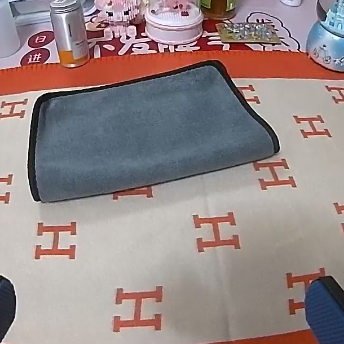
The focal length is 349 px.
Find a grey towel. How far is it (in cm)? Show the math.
Location: (145, 129)
Edges: (27, 154), (252, 109)
Size in pixels = √((252 - 27)² + (154 - 109)²) = 229 px
Actual size ≈ 29.8 cm
Distance = focal length × actual size / size in pixels = 349 × 29.8 / 229 = 45.4 cm
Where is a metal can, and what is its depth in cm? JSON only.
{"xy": [70, 33], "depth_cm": 50.3}
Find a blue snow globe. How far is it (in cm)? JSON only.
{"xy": [339, 30], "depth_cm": 49.0}
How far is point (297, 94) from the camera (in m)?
0.500
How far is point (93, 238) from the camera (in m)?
0.368
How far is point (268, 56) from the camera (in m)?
0.560
